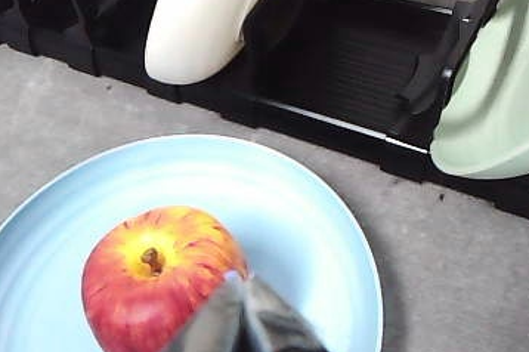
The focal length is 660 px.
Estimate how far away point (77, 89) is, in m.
0.428
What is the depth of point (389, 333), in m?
0.306
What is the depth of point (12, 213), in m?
0.342
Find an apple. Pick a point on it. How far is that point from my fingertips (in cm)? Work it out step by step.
Where the fingertips would meet: at (243, 296), depth ~ 13.4 cm
Apple: at (161, 262), depth ~ 26.6 cm
Ahead = object depth - fingertip depth = 26.6 - 13.4 = 13.2 cm
Right of the fingertips ~ -3.3 cm
Down from the fingertips ~ 1.2 cm
Distance = sqrt(ahead**2 + right**2 + down**2) = sqrt(13.2**2 + (-3.3)**2 + 1.2**2) = 13.7 cm
